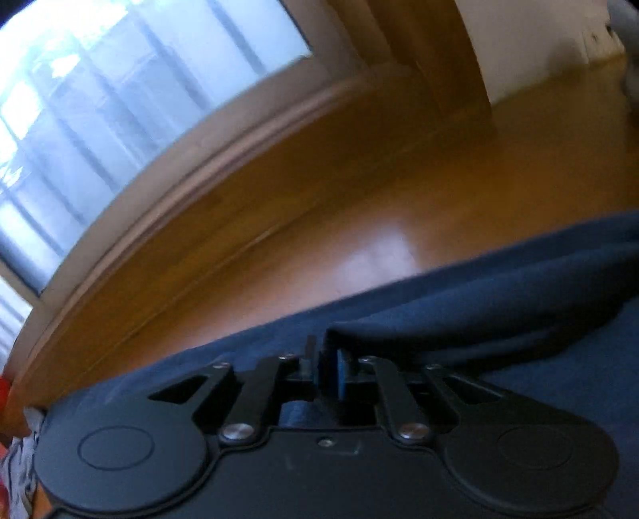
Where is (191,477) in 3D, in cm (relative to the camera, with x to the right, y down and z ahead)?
(-2.5, 3.9, 4.1)

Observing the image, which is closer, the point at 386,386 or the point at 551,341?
the point at 386,386

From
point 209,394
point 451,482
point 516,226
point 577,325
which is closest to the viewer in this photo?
point 451,482

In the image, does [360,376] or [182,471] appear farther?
[360,376]

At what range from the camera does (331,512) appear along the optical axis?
1.45 inches

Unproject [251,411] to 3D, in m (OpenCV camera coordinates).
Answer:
(-0.019, 0.035, 0.067)

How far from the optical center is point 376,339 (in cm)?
14.2

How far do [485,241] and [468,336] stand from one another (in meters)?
0.102

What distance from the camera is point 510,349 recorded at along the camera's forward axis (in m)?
0.126

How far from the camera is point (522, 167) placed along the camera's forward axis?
23.0 centimetres

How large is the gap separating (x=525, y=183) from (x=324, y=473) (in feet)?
0.903

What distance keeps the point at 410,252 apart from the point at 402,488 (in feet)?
0.677

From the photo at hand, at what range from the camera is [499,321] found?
127mm

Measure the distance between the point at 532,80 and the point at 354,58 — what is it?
0.271m

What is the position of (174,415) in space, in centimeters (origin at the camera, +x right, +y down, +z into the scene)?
(-3.8, 3.6, 6.1)

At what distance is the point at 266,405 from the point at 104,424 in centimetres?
4.4

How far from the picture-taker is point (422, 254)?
0.226m

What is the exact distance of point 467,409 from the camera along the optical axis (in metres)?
0.065

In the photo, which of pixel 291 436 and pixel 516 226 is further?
pixel 516 226

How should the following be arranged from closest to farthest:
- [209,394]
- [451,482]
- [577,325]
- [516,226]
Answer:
[451,482] → [209,394] → [577,325] → [516,226]

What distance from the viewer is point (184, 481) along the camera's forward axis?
4.0cm

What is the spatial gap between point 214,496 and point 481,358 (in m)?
0.135

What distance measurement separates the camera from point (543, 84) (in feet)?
0.980
